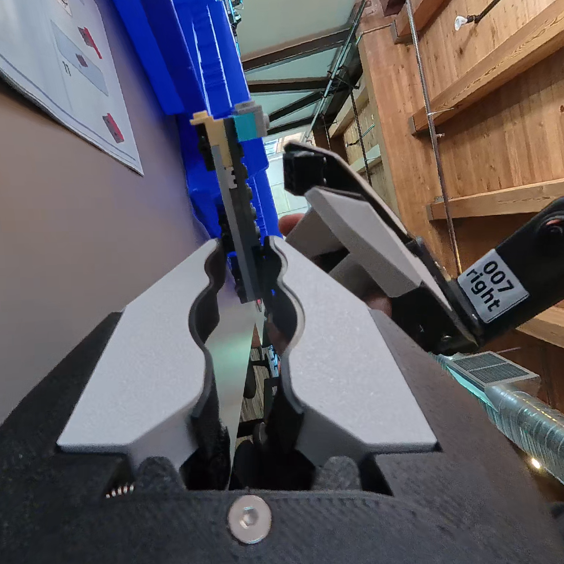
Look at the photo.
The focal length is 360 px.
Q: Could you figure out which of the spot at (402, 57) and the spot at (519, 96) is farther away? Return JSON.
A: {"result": "spot at (402, 57)"}
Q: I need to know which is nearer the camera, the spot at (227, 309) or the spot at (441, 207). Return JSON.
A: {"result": "spot at (227, 309)"}
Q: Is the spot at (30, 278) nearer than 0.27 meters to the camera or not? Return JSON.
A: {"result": true}
